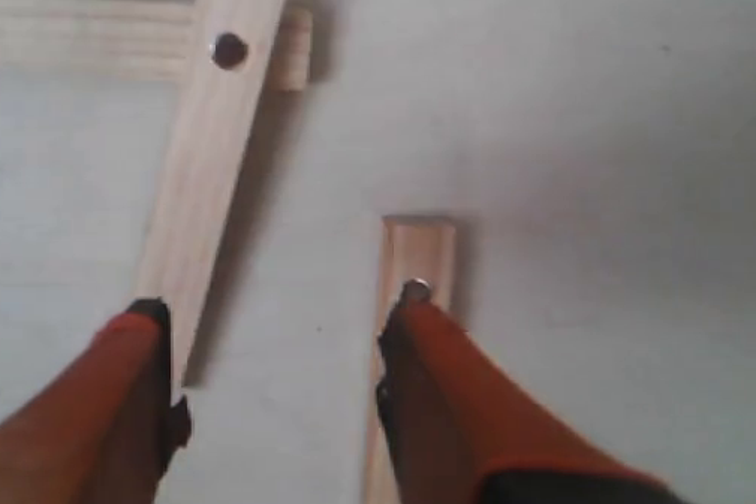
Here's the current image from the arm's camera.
Input: side-to-side offset of the wooden stick at (416, 244) from fingertips
Give it in centimeters. Answer in a sentence.
Output: The left-right offset of the wooden stick at (416, 244) with respect to the end effector is 3.2cm to the right.
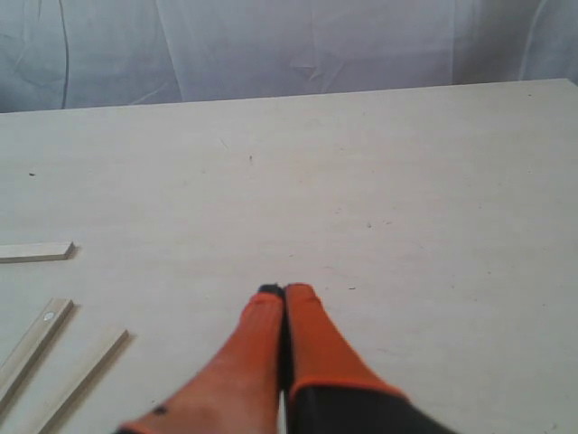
Input: side-to-side offset of the wooden stick at (21, 361) from fingertips
Give it in centimeters. Answer in a sentence.
Output: The left-right offset of the wooden stick at (21, 361) with respect to the end effector is 18.8cm to the left.
